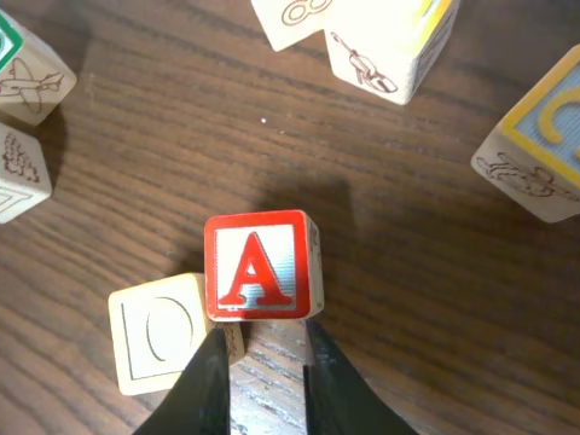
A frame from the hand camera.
Prompt: How far ahead of the fingertips, in the direction they point, is the red-framed cube (cm)? Format: JSON
Response: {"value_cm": 2.3}

Prompt: How big a vertical shift, in the gripper frame, aims the gripper at the red-framed cube (cm)? Format: JSON Count up as positive.
Response: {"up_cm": 1.9}

Prompt: Vertical misalignment, gripper frame, to the block at (560,155): how much and which way (cm)? Format: JSON Positive means up.
Response: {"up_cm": 4.6}

Prompt: How far ahead, along the approach direction, is the block at (560,155) from the gripper fingers (cm)? Format: JSON
Response: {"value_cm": 1.8}

Prompt: Sideways distance, fingertips to the block at (560,155) (cm)? Format: JSON Positive means right.
Response: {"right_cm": 7.3}

Prompt: Tell me the sideways distance I'd have to cover to line up with the red-framed cube. I need it in cm. Format: JSON Positive means right.
Response: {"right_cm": 0.2}

